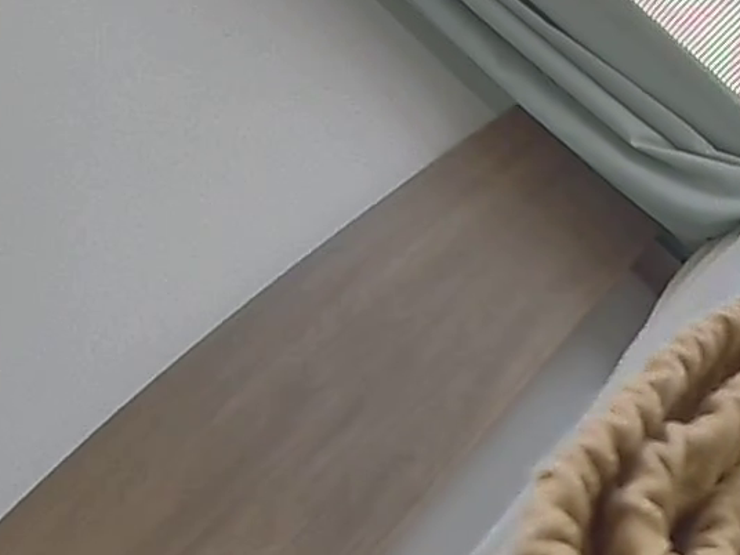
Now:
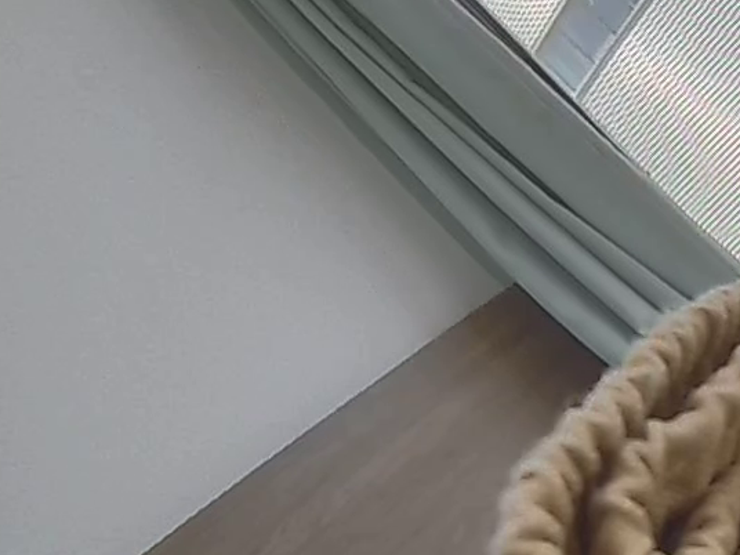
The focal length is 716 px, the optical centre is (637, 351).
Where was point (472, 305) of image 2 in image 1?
[477, 125]
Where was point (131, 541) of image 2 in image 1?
[179, 339]
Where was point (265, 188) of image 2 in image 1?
[275, 24]
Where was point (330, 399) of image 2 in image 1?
[350, 210]
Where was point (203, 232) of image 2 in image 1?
[221, 65]
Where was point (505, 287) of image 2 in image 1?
[508, 108]
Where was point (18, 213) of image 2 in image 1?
[44, 54]
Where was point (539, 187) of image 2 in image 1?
[536, 14]
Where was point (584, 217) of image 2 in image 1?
[578, 41]
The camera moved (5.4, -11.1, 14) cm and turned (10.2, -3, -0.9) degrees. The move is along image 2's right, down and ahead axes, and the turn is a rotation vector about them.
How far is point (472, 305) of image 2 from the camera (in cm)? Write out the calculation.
Same point in image 1: (477, 125)
Lens distortion: too large to triangulate
Depth ≈ 129.8 cm
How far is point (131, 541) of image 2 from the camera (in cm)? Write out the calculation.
Same point in image 1: (179, 339)
Lens distortion: too large to triangulate
Depth ≈ 80.7 cm
